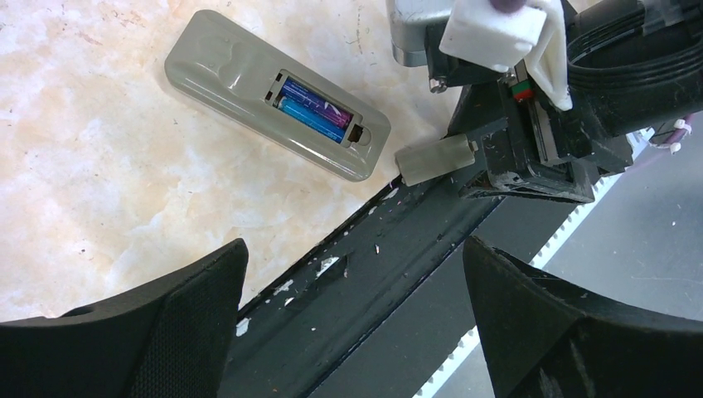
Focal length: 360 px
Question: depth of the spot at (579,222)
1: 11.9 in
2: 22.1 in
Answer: 1: 11.9 in

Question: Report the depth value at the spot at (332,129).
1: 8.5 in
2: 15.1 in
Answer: 1: 8.5 in

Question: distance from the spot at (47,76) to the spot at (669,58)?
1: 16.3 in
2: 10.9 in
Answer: 2: 10.9 in

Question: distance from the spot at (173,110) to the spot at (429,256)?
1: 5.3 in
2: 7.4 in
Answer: 2: 7.4 in

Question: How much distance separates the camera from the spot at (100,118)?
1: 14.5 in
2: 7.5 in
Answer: 2: 7.5 in

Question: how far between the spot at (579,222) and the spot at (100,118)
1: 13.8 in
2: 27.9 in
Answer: 1: 13.8 in

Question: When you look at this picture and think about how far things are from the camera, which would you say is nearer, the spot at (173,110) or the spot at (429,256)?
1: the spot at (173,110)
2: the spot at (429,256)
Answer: 1: the spot at (173,110)

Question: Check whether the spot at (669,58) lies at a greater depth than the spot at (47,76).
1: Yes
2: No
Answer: 2: No

